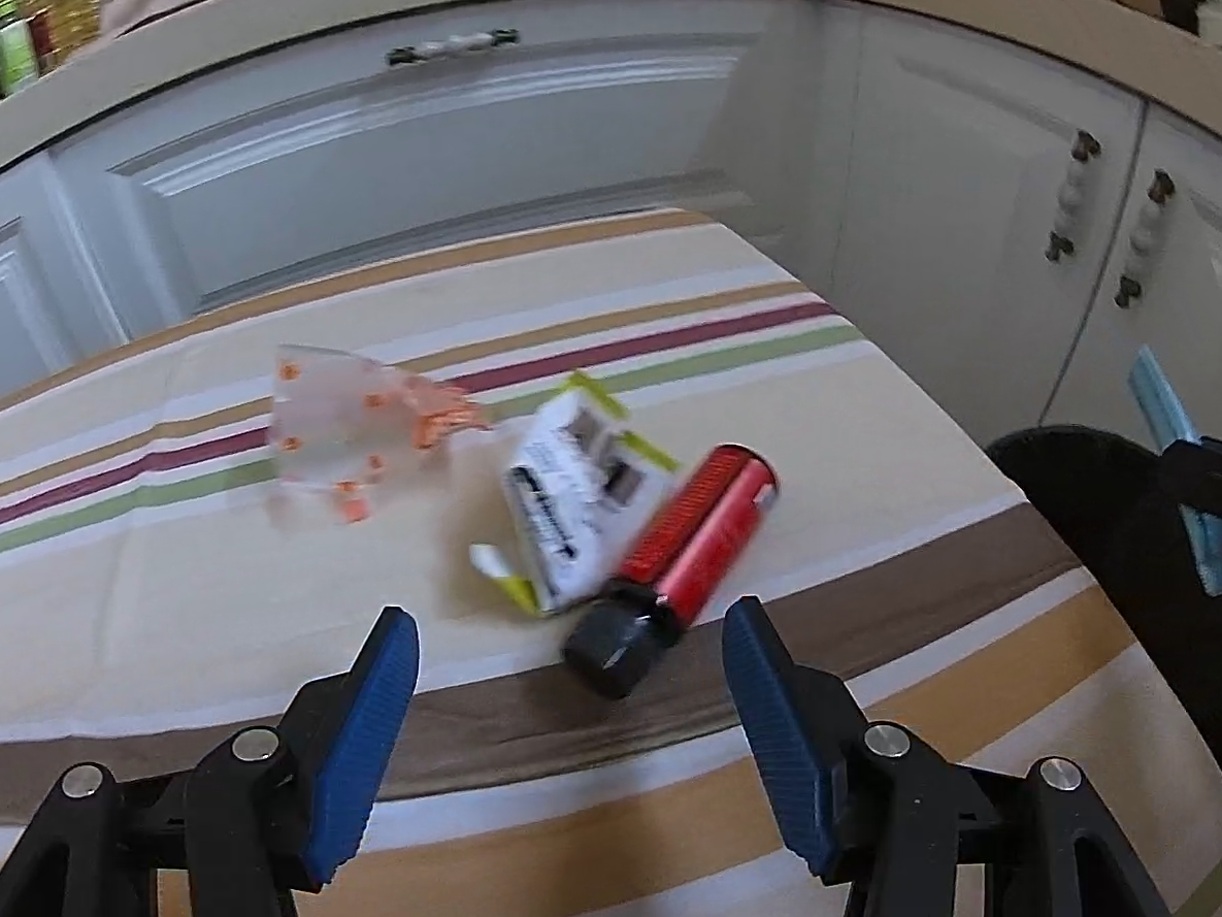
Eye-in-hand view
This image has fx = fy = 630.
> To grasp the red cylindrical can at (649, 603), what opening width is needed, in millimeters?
approximately 21 mm
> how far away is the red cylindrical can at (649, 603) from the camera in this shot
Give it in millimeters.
approximately 136 mm
